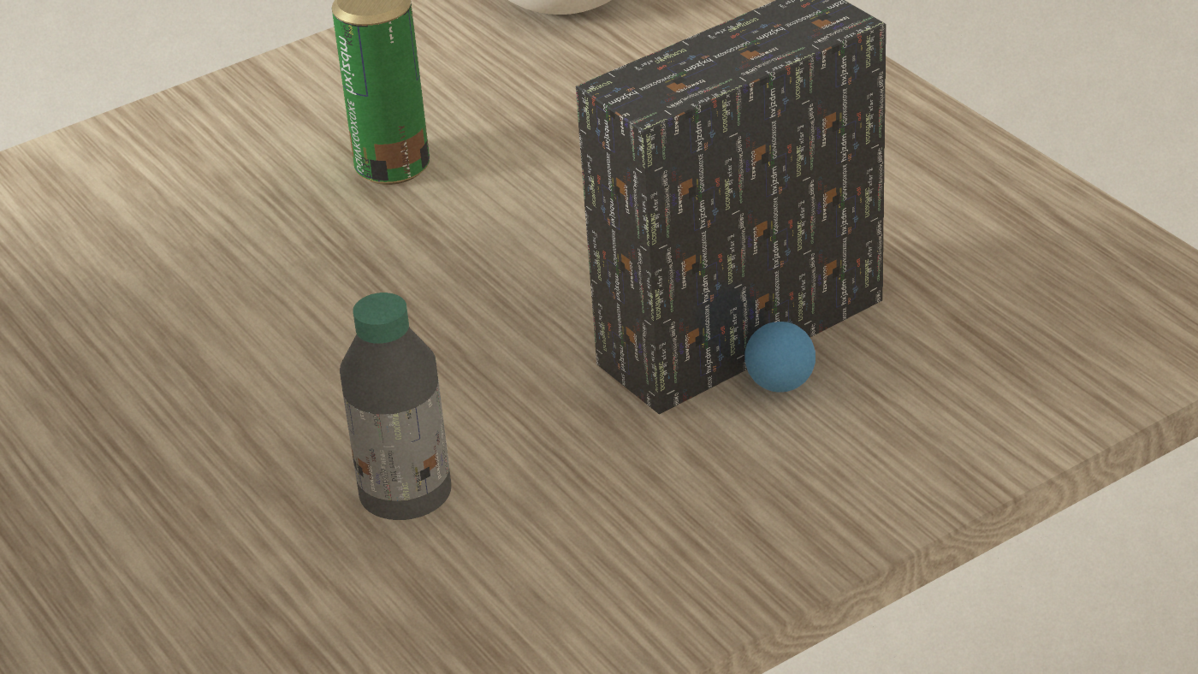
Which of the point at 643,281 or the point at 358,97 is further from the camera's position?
the point at 358,97

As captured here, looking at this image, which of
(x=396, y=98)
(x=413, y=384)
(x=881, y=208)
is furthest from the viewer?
(x=396, y=98)

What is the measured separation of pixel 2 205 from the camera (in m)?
1.723

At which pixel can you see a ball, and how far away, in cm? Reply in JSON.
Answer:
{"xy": [779, 357], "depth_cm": 147.9}

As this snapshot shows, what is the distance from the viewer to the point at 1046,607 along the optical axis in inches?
93.95

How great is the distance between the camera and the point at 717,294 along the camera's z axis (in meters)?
1.476

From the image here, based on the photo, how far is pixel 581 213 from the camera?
5.489ft

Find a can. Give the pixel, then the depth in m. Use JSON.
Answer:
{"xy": [382, 89], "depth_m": 1.664}

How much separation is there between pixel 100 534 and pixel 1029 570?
122.5cm

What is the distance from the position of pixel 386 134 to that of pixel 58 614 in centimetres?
44.7

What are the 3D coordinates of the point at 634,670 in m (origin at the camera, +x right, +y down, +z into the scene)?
(0.019, 0.178, 1.325)

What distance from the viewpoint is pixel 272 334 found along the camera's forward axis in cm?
158.4

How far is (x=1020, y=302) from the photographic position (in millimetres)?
1565

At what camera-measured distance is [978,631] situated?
7.762 ft

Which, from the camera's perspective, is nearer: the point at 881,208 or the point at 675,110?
the point at 675,110

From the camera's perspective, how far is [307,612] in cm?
137.6

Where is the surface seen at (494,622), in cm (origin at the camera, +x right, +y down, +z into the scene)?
(-5.8, 15.7, 136.1)

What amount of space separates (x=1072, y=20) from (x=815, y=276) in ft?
6.047

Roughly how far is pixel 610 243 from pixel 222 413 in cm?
26.7
